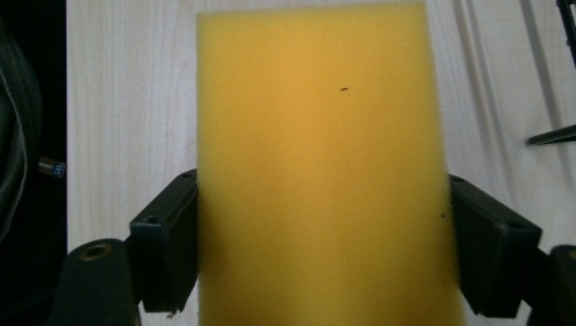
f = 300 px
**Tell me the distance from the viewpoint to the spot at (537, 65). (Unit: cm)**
Looks like 15.3 centimetres.

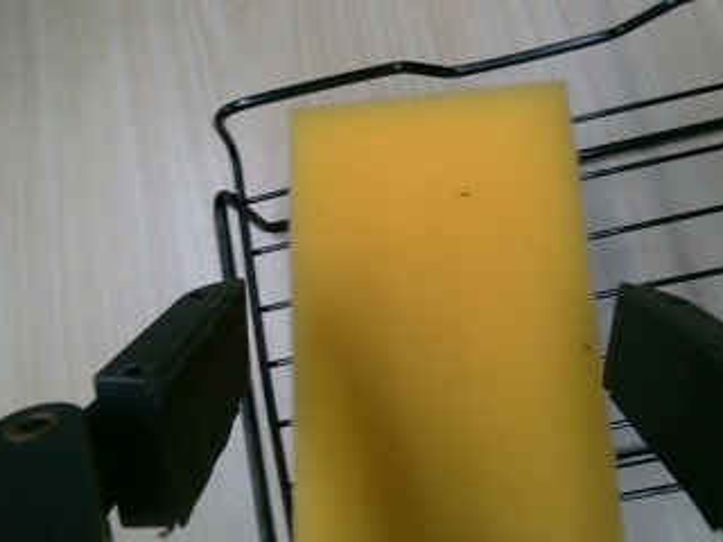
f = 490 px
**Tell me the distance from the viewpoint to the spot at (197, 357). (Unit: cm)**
Looks like 7.5 centimetres.

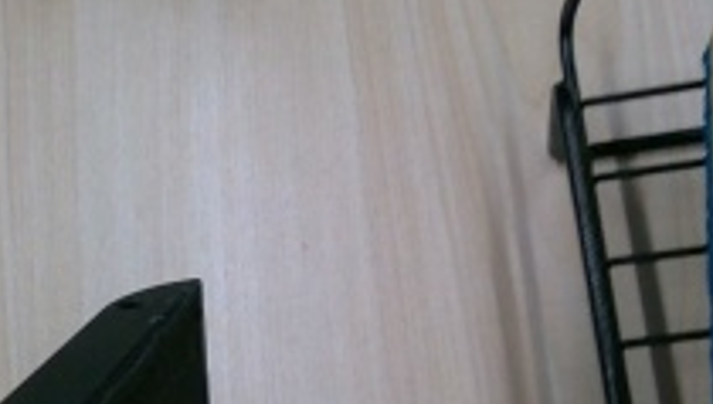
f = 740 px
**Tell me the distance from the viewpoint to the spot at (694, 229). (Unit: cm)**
Looks like 17.8 centimetres.

